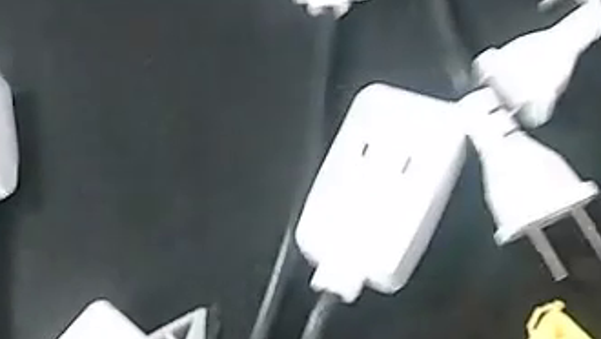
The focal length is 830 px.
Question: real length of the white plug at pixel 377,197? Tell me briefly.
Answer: Around 2.2 inches long.

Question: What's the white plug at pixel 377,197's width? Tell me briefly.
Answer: Close to 1.3 inches.

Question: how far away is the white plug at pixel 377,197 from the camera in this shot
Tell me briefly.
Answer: Depth: 8.2 inches.

